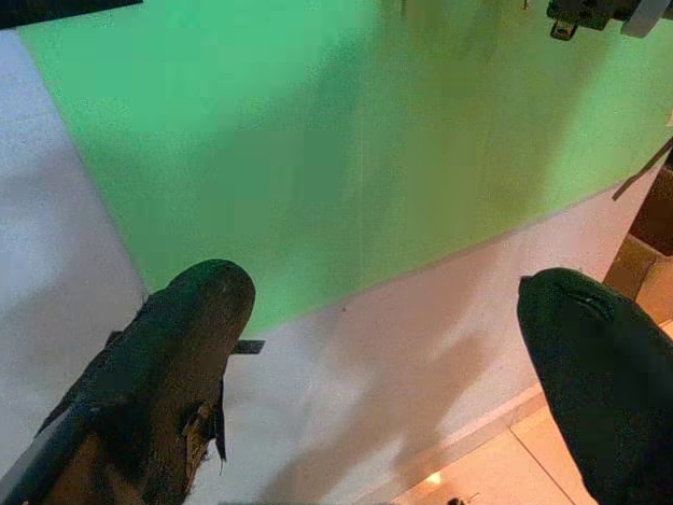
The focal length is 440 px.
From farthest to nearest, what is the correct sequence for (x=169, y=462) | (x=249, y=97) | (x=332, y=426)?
(x=332, y=426)
(x=249, y=97)
(x=169, y=462)

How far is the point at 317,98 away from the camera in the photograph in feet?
0.879

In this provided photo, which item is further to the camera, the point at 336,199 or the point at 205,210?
the point at 336,199

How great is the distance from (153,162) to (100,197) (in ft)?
0.113

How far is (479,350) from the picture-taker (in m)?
0.632

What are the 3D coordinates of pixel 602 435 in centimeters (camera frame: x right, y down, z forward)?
(4.3, 3.0, 7.0)

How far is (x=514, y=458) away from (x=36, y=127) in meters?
0.930

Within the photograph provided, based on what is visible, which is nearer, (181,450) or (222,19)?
(181,450)

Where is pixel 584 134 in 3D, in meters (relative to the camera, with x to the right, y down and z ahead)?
(0.239, -0.114, 0.419)

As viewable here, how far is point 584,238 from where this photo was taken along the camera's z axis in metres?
0.563

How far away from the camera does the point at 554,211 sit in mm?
483

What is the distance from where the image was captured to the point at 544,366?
8.8cm

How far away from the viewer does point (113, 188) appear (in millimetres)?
243

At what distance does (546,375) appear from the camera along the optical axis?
0.087 meters

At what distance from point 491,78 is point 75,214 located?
0.949ft

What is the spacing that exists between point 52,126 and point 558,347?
0.770ft

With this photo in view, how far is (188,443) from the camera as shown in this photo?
0.071 meters

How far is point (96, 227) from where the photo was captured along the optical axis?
251 mm

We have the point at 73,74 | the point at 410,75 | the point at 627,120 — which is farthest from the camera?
the point at 627,120

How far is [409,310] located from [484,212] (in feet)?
0.414

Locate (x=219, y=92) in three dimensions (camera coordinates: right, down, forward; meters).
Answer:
(-0.064, -0.087, 0.239)

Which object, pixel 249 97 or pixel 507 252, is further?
pixel 507 252

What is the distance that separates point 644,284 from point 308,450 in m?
0.742
